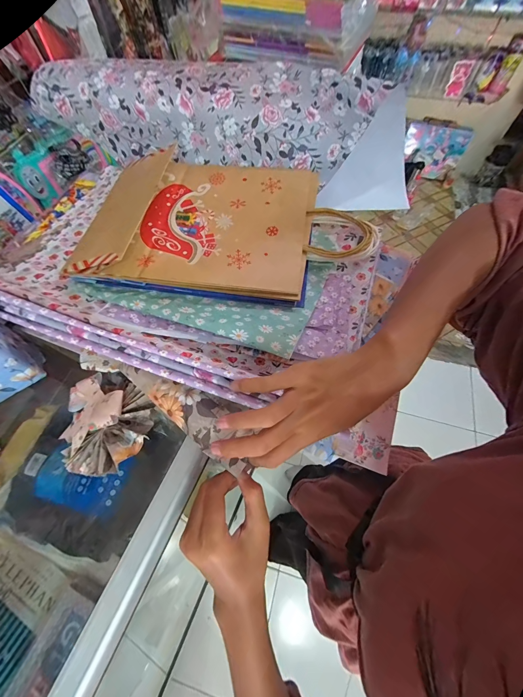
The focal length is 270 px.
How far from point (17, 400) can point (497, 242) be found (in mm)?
1069

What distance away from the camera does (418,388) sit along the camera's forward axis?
26.31 inches

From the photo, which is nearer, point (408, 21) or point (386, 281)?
point (386, 281)

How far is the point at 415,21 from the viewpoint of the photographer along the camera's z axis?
147.3cm

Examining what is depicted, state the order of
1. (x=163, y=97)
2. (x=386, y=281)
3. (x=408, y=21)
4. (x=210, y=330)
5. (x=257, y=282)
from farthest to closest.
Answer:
(x=408, y=21)
(x=163, y=97)
(x=386, y=281)
(x=257, y=282)
(x=210, y=330)

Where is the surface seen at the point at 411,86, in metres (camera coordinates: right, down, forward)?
(0.947, -1.658, 1.730)

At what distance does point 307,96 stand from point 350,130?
87 mm

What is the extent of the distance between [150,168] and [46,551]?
2.027 feet

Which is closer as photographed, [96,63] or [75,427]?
[75,427]

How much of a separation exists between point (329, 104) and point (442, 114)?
2433mm

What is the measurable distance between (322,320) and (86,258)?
0.327 meters

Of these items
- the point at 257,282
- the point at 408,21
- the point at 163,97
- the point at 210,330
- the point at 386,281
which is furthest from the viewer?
the point at 408,21

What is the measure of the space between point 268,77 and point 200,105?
4.65 inches

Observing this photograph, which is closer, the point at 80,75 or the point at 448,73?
the point at 80,75

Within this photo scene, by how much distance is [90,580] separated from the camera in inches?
15.32

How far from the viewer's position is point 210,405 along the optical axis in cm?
29.5

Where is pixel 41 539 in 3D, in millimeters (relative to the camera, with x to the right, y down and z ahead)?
(-328, 284, 406)

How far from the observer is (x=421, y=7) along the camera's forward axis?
1409mm

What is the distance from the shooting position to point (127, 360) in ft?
0.979

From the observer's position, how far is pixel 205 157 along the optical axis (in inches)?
19.23

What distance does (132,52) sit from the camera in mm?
1129

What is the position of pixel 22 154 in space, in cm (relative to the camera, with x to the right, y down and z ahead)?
(-56.7, -46.1, 64.9)

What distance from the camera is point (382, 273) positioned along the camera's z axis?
40.1cm
